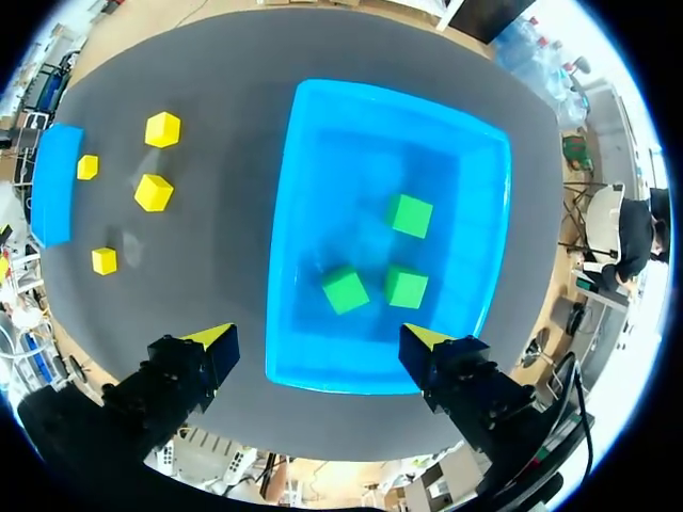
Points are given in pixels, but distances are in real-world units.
Euclidean distance pixel (464, 274) to pixel (400, 260):
6.4 cm
depth excess of pixel (400, 260) over pixel (278, 303):
6.6 cm
measured depth of pixel (191, 256):
21.5 cm
pixel (464, 274) depth value:
17.6 cm
